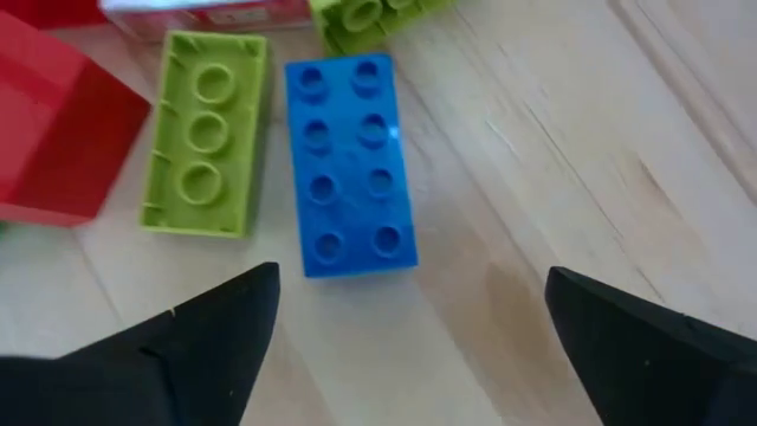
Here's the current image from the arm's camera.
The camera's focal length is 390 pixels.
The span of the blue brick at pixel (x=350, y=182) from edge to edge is 1.2 inches.
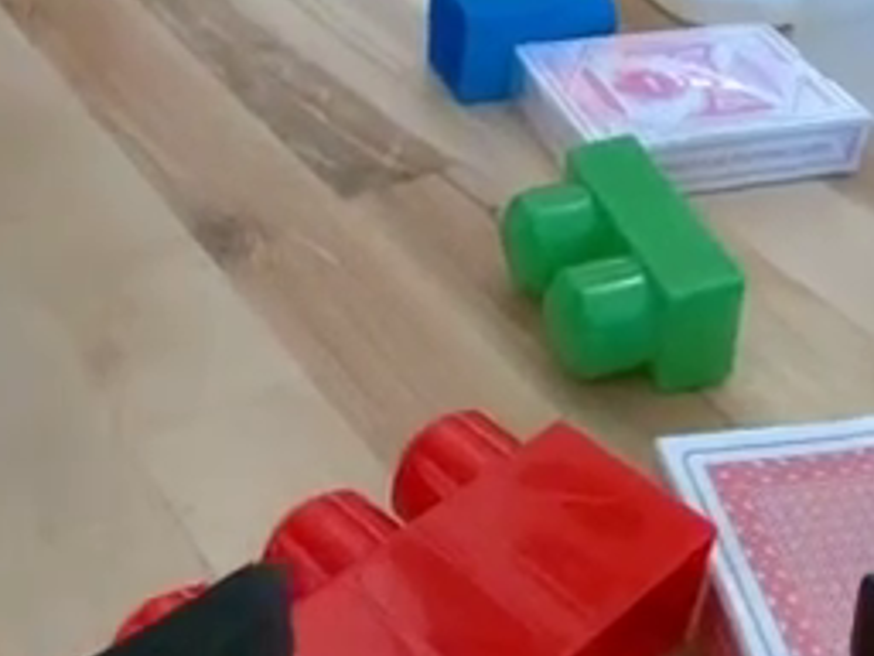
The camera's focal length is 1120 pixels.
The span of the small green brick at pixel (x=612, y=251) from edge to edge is 1.7 inches.
